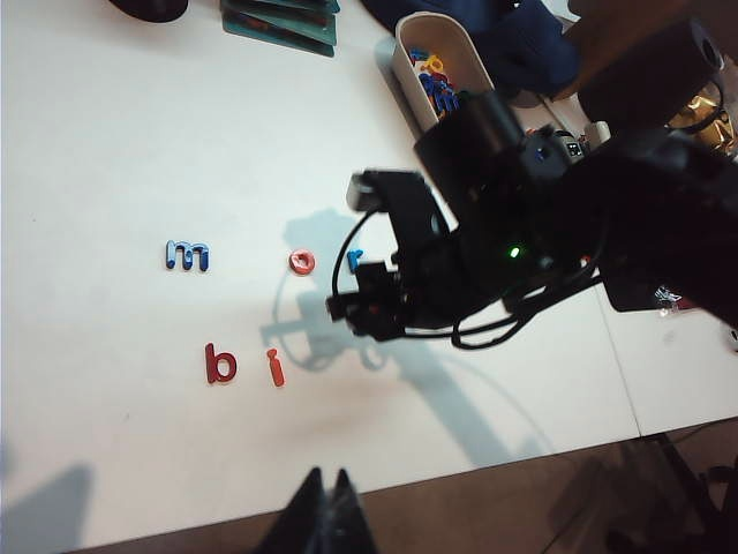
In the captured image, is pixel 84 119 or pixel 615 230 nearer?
pixel 615 230

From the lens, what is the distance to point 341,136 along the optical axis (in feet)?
1.910

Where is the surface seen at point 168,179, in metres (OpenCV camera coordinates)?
(-0.186, -0.088, 0.465)

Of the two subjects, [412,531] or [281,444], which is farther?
[412,531]

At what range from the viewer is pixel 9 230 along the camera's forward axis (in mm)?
390

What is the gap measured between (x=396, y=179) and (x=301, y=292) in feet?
0.494

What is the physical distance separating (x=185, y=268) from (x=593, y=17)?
641 millimetres

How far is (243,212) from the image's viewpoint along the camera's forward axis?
48.9 centimetres

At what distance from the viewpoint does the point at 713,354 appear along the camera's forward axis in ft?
2.558

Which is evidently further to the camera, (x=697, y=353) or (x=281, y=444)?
(x=697, y=353)

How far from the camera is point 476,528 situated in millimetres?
1343

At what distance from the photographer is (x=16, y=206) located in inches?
15.70

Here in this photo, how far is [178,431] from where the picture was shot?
397mm

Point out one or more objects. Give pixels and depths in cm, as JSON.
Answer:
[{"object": "table", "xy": [105, 162], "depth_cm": 44.4}]

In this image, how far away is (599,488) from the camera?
5.193 ft

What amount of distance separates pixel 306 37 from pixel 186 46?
0.144 metres

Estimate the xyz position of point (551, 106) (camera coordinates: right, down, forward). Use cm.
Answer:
(26.6, -26.4, 80.8)

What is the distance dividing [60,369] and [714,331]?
0.854 m
